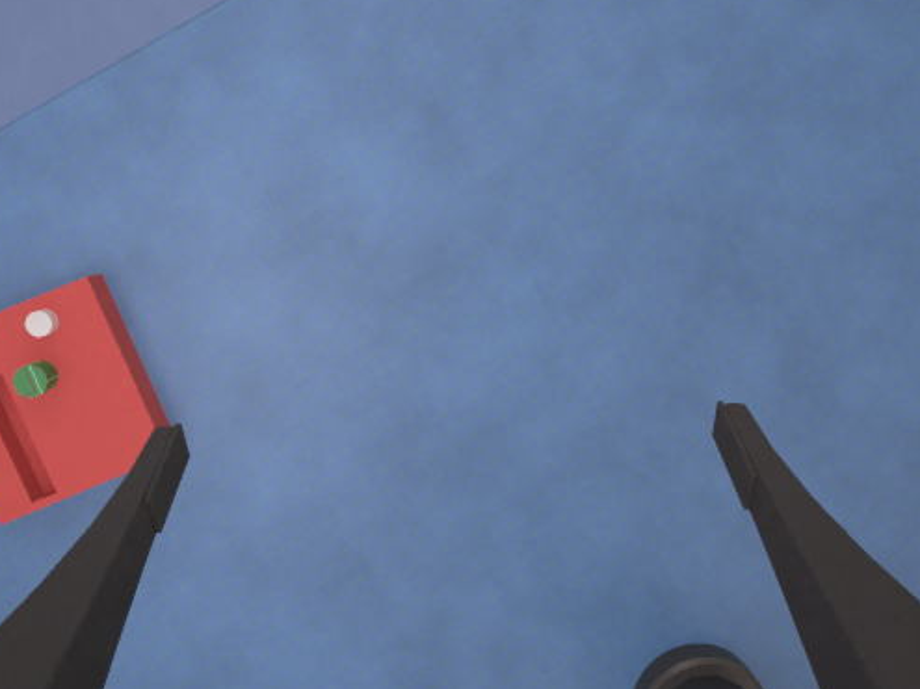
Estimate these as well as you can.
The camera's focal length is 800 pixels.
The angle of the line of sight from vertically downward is 10°.
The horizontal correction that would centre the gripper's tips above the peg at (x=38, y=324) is 22 cm.
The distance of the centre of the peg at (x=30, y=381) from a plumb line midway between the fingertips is 23 cm.
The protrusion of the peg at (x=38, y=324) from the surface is 1 cm.
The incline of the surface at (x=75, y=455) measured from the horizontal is 0°.
